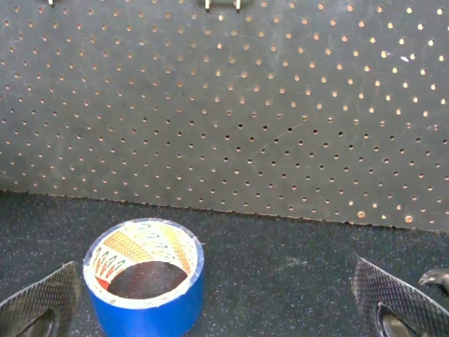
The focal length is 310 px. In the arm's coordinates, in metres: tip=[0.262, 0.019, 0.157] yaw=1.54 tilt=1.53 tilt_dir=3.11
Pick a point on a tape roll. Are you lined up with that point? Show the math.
Tape roll: pixel (144, 241)
Spot straight below the gripper: below the image
Gap right in the image ≈ -0.063 m
Gap up in the image ≈ 0.136 m
Image right, in the arm's axes = (cos(yaw), sin(yaw)) = (cos(1.54), sin(1.54)) = (0.031, 1.000)
Image up, in the arm's axes = (-sin(yaw), cos(yaw)) = (-1.000, 0.031)
Move = gap right × image right + gap up × image up = -0.063 × (0.031, 1.000) + 0.136 × (-1.000, 0.031) = (-0.138, -0.059) m
Target = tip + move = (0.262, 0.019) + (-0.138, -0.059) = (0.124, -0.040) m
Distance to move = √((-0.138)² + (-0.059)²) = 0.150 m
Lined up (within 0.02 m)? 0.150 ≥ 0.02, so no
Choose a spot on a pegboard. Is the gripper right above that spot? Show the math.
Pegboard: pixel (306, 109)
Spot straight below the gripper: below the image
Gap right in the image ≈ 0.086 m
Gap up in the image ≈ 0.223 m
Image right, in the arm's axes = (cos(yaw), sin(yaw)) = (cos(1.54), sin(1.54)) = (0.031, 1.000)
Image up, in the arm's axes = (-sin(yaw), cos(yaw)) = (-1.000, 0.031)
Move = gap right × image right + gap up × image up = 0.086 × (0.031, 1.000) + 0.223 × (-1.000, 0.031) = (-0.220, 0.093) m
Target = tip + move = (0.262, 0.019) + (-0.220, 0.093) = (0.042, 0.112) m
Distance to move = √((-0.220)² + 0.093²) = 0.239 m
Lined up (within 0.02 m)? 0.239 ≥ 0.02, so no
